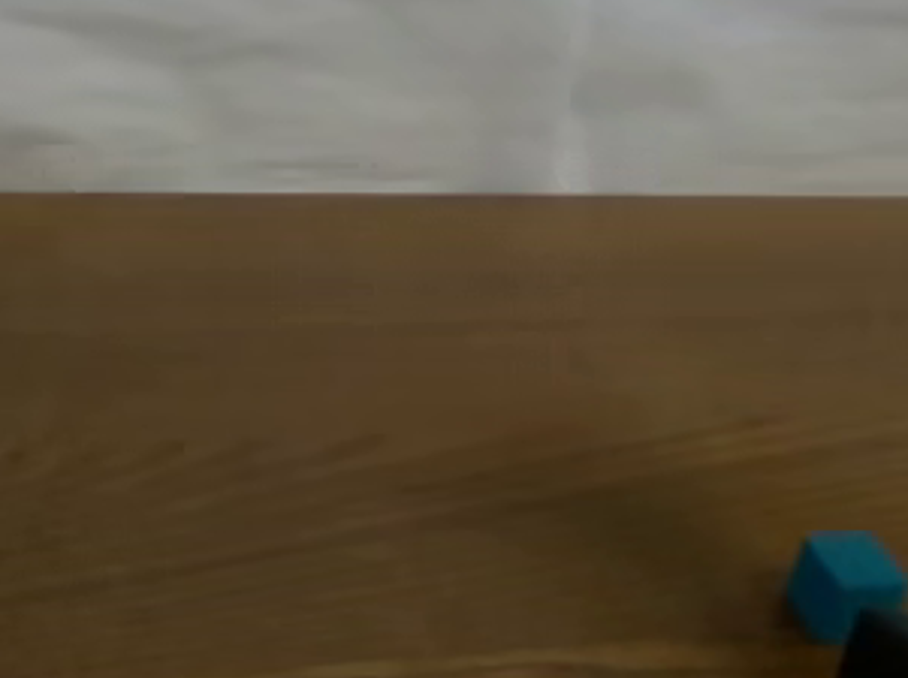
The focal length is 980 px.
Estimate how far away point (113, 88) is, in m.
0.607
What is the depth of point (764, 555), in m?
0.377
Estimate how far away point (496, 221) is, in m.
0.641
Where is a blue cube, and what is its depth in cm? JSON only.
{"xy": [849, 577], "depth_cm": 33.3}
